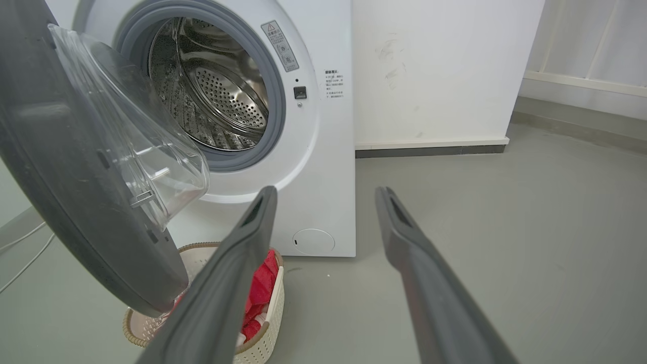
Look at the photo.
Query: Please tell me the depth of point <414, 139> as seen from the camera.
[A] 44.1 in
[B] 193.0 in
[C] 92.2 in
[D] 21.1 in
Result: A
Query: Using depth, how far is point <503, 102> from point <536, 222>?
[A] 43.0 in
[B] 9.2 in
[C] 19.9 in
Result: C
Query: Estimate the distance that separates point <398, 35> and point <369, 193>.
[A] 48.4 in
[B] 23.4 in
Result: B
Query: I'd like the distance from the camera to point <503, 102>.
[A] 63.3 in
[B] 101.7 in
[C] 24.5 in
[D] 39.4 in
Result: D
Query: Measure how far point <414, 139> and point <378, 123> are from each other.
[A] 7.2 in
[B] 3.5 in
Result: A
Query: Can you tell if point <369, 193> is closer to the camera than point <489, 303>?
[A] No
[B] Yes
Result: A
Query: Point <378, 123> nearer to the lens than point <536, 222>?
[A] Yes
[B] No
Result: B
